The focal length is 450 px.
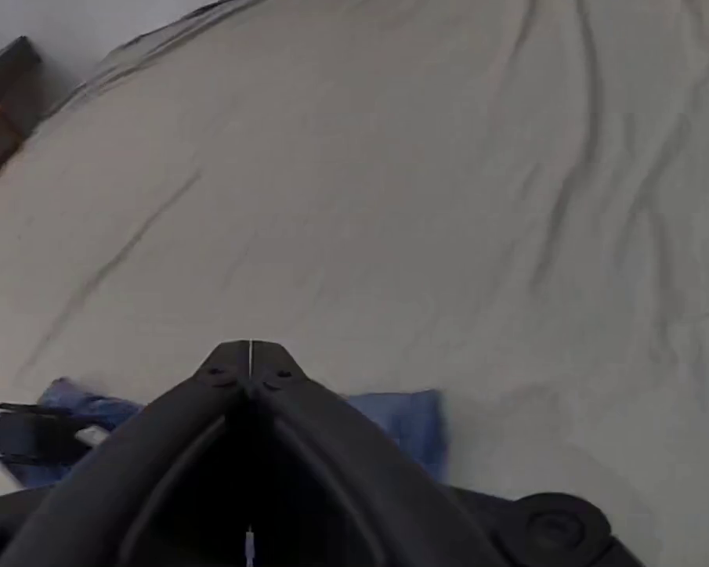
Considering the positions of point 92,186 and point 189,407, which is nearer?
point 189,407

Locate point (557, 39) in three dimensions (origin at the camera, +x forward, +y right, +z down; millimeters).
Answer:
(523, 301, -309)

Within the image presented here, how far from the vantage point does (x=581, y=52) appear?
1.625ft

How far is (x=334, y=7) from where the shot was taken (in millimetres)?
816

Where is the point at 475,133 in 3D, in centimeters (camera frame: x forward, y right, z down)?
(48.5, 14.5, -16.3)

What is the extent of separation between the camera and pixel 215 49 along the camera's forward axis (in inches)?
35.48

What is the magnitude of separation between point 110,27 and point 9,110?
538mm

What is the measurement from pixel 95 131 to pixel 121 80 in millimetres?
261

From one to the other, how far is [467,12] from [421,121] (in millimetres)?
291

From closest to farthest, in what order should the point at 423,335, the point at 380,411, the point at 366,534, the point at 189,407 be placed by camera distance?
the point at 366,534
the point at 189,407
the point at 380,411
the point at 423,335

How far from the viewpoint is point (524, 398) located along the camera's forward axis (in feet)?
1.07

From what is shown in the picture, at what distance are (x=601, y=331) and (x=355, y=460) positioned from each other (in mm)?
322

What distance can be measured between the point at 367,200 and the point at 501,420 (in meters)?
0.27

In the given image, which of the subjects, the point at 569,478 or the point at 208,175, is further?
the point at 208,175

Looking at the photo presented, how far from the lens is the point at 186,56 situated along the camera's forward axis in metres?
0.94

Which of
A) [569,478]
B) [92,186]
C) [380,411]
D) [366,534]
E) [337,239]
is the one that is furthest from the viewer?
[92,186]

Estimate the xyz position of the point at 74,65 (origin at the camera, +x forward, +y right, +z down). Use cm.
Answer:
(131.6, -106.3, -80.5)

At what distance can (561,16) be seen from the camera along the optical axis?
21.62 inches

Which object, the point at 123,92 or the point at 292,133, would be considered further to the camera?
the point at 123,92

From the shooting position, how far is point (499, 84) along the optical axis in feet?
1.69

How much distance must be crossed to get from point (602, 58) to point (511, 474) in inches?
19.20

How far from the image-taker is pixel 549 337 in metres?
0.34

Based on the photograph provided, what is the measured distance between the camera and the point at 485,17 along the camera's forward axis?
0.61m
